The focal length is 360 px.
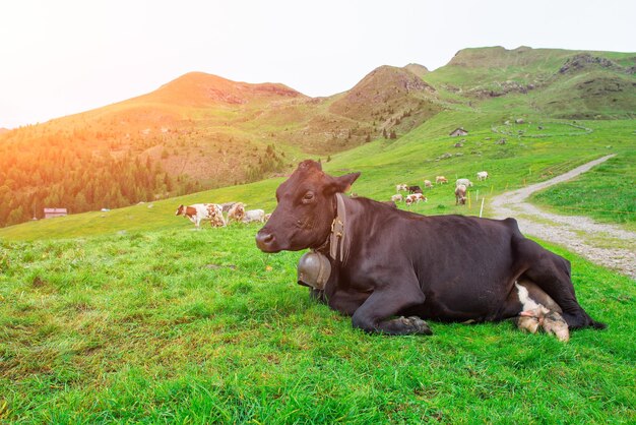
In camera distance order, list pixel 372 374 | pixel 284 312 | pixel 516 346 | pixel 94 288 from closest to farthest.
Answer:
pixel 372 374 → pixel 516 346 → pixel 284 312 → pixel 94 288

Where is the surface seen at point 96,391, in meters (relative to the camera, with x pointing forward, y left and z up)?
(3.16, 1.93, -1.56)

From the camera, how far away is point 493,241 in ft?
19.5

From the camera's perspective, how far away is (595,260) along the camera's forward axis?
38.9 ft

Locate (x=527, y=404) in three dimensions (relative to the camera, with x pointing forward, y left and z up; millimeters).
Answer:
(3279, -1889, -1725)

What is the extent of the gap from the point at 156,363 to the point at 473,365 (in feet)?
11.1

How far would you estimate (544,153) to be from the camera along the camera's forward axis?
61.6 metres

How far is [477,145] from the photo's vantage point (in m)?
74.1

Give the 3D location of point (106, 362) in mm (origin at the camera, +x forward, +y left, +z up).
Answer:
(3830, 2228, -1576)

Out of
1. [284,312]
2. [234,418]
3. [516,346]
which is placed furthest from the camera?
[284,312]

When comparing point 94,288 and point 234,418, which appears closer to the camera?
point 234,418

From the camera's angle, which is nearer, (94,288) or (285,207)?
(285,207)

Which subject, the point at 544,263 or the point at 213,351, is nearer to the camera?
the point at 213,351

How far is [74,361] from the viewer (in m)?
3.86

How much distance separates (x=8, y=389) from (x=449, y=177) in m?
53.0

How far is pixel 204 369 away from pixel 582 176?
4352 centimetres

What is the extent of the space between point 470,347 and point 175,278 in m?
5.75

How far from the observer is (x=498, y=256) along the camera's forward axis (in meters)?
5.80

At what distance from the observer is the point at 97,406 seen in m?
2.92

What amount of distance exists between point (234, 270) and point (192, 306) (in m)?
3.09

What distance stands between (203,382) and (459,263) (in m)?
4.10

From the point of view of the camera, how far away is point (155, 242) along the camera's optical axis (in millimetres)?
12602

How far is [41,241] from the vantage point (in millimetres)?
13344
